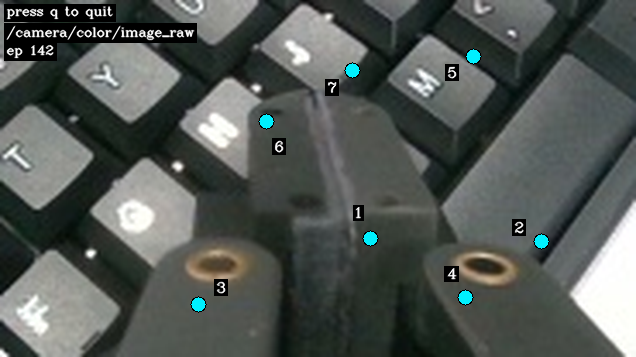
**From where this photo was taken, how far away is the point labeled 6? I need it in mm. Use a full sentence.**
The range from the camera to the point labeled 6 is 98 mm.

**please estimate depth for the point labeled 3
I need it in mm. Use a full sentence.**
The camera is separated from the point labeled 3 by 69 mm.

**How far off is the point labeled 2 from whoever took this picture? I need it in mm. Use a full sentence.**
Along the camera's viewing axis, the point labeled 2 is 116 mm out.

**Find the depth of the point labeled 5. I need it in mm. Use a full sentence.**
From the viewpoint of this photo, the point labeled 5 is 129 mm away.

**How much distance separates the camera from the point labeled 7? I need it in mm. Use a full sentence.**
From where the picture was taken, the point labeled 7 is about 121 mm away.

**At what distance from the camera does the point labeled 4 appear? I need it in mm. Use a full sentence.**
Along the camera's viewing axis, the point labeled 4 is 71 mm out.

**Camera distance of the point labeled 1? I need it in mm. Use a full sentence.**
Measured from the camera, the point labeled 1 is 80 mm away.

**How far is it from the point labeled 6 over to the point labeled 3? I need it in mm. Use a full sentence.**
In the real scene, the point labeled 6 and the point labeled 3 are separated by 35 mm, point to point.

